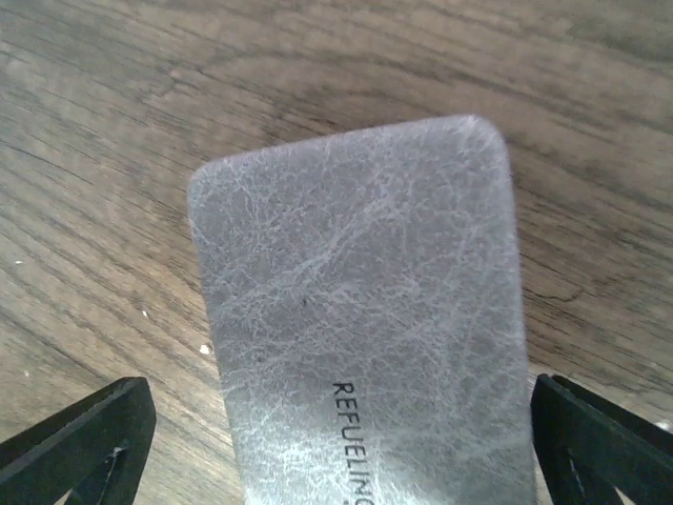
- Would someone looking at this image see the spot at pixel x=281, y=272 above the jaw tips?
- Yes.
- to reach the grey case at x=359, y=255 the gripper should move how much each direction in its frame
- Right by 0.3 centimetres, up by 3.8 centimetres, back by 0.1 centimetres.
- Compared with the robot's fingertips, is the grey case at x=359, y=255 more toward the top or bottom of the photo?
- Top.
